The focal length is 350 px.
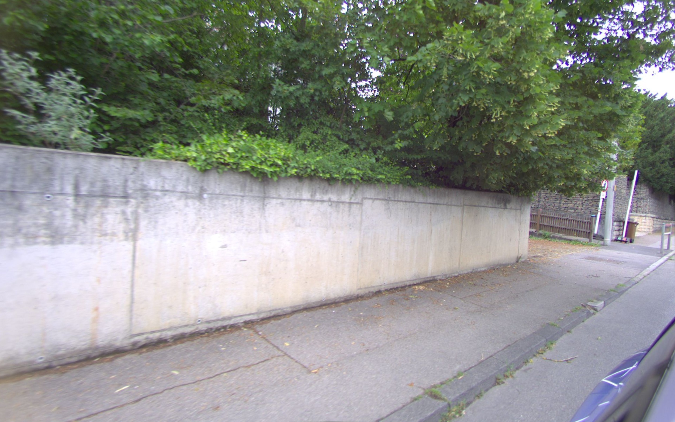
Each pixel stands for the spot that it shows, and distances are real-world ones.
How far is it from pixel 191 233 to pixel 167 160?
67 centimetres

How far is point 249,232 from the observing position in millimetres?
3629

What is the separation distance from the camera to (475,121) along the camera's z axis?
402cm

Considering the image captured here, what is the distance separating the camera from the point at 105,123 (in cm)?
422

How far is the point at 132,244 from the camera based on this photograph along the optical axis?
2.93 m

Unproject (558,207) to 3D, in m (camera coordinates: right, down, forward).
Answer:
(10.93, 0.01, 16.94)

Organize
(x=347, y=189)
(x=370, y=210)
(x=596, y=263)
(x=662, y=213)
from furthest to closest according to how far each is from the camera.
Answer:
1. (x=662, y=213)
2. (x=596, y=263)
3. (x=370, y=210)
4. (x=347, y=189)

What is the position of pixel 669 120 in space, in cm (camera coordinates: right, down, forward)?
(2076, -516, 2154)

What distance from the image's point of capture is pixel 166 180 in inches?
121

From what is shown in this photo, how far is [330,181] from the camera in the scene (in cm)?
429

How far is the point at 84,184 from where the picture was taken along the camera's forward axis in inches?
106

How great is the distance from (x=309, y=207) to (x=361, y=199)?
0.89 metres

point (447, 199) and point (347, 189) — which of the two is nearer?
point (347, 189)

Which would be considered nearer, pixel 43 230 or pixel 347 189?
pixel 43 230

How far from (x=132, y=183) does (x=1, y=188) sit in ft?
2.59

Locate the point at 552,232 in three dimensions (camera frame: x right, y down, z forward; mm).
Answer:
(9325, 1067, 14821)

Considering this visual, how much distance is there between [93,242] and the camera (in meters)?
2.74

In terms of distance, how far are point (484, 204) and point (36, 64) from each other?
687 cm

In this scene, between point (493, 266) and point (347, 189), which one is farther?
point (493, 266)

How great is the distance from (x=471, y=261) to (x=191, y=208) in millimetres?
5407

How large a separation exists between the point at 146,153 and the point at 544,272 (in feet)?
24.8

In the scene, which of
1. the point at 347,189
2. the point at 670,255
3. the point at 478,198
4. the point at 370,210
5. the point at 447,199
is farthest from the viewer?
the point at 670,255

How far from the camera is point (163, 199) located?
121 inches
